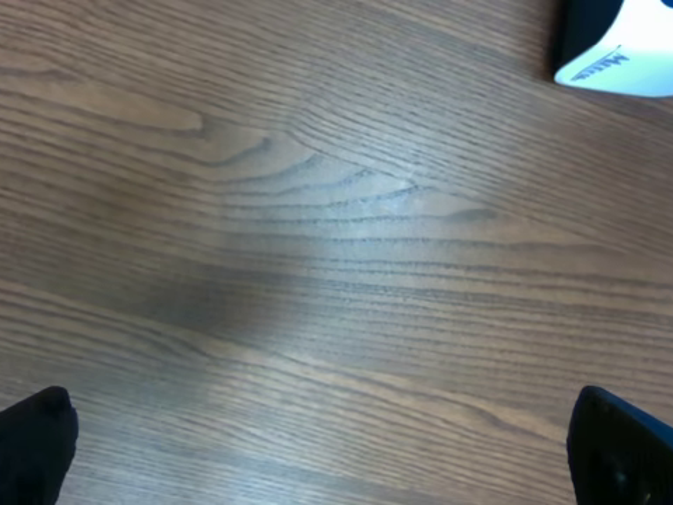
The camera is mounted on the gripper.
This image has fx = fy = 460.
[request] What's the depth of the spot at [641, 209] in this frame? Reply in plain English.
[reply] The camera is 31.2 centimetres from the spot at [641, 209].
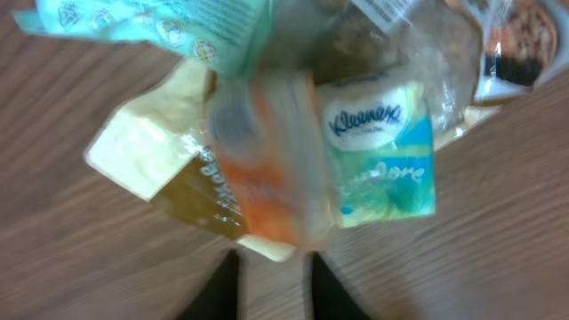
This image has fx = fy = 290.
[request] What's the depth of the spot at [463, 147] in this frame? Reply in plain English.
[reply] The camera is 19.0 centimetres from the spot at [463, 147].
